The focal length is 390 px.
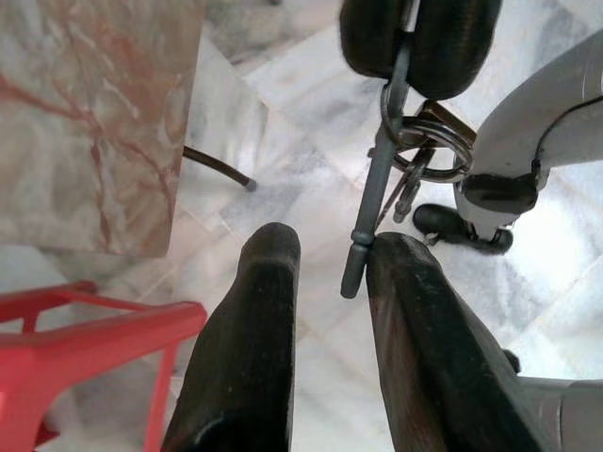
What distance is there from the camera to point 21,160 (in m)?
0.372

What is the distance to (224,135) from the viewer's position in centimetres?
90.0

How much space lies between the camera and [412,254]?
8.2cm

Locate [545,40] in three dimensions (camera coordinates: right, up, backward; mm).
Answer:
(514, 398, -806)

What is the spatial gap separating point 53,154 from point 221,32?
0.668 m

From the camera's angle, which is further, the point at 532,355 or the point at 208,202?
the point at 208,202

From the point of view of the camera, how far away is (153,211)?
58.7cm

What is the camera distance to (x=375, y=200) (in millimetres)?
97

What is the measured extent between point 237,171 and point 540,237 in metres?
0.620

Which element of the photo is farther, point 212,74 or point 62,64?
point 212,74

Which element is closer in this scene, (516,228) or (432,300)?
(432,300)

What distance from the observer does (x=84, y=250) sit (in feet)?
1.499

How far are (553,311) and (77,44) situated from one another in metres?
0.868

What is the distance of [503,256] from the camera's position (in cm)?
75.0

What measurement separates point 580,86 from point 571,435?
24.6 cm

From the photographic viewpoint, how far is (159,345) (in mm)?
699

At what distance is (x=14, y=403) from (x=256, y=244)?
1.657 feet

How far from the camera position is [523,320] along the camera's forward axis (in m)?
0.730

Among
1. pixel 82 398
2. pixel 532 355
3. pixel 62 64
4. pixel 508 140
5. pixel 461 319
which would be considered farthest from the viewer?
pixel 82 398

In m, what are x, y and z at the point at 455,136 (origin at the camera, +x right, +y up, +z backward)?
(0.038, 0.023, -0.096)

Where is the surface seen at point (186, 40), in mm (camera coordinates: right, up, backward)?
(-201, 318, -645)

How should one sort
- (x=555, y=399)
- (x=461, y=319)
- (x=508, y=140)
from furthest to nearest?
(x=508, y=140) > (x=555, y=399) > (x=461, y=319)

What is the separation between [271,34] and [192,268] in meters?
0.588
